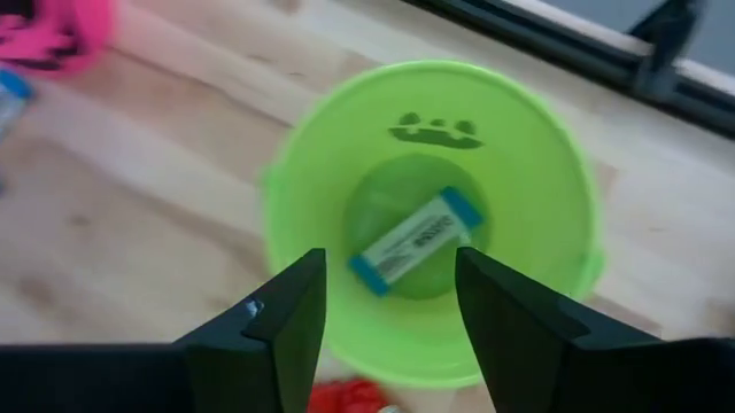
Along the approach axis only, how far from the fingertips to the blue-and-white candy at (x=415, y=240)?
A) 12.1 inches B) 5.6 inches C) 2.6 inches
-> B
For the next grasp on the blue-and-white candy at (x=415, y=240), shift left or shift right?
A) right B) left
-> A
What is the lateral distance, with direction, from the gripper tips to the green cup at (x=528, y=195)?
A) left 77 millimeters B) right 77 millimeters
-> B
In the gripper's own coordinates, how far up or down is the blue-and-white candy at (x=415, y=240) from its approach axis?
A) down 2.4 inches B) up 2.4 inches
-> A
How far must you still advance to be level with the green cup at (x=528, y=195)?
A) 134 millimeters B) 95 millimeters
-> B
